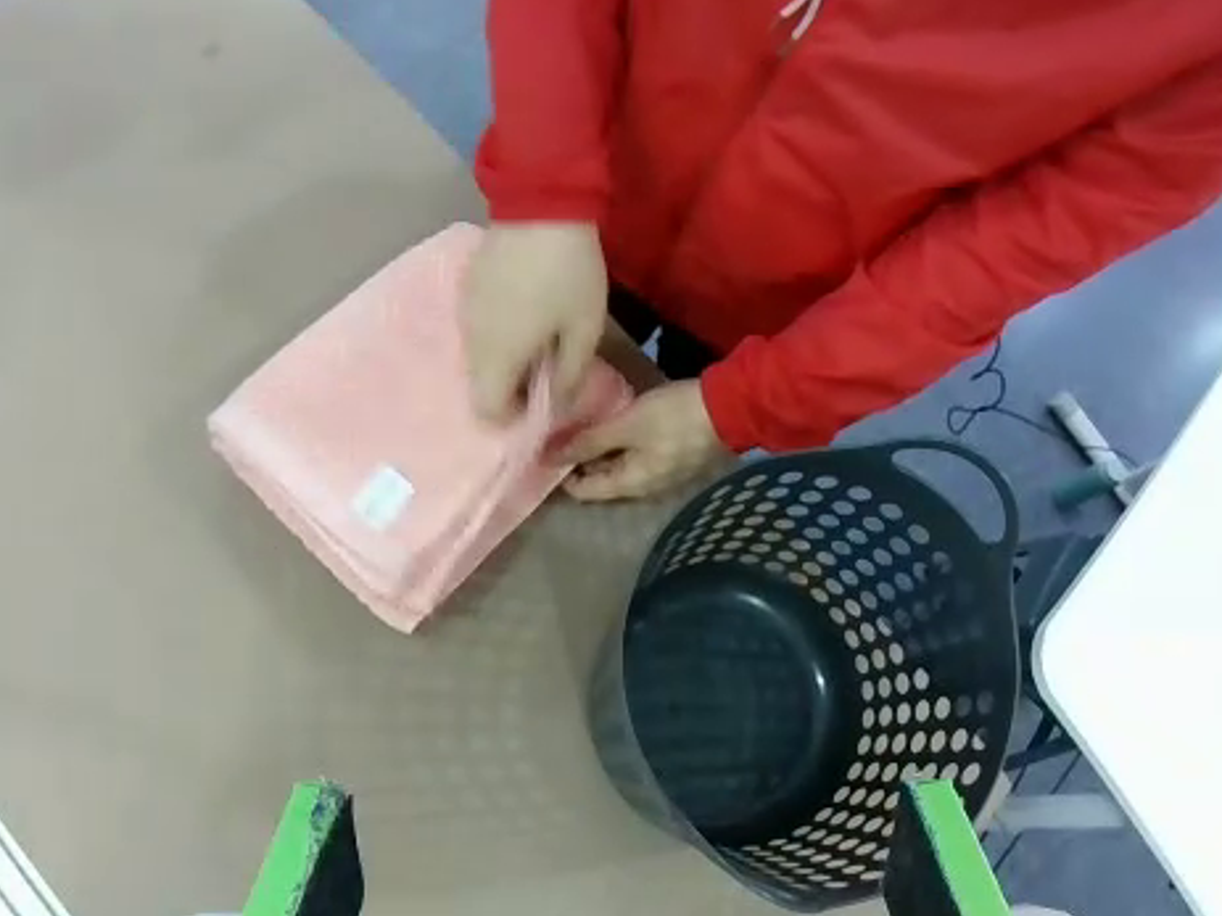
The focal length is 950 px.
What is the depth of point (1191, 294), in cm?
219.8
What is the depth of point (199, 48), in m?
0.734
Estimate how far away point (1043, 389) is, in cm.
198.0
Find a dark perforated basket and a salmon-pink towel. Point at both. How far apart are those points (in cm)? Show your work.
Dark perforated basket: pixel (816, 677), depth ~ 70.5 cm
Salmon-pink towel: pixel (391, 458), depth ~ 61.2 cm
Difference across the image ~ 33.9 cm
Depth difference = 70.5 - 61.2 = 9.3 cm
Straight-line distance = sqrt(difference across the image**2 + depth difference**2) = sqrt(33.9**2 + 9.3**2) = 35.2 cm
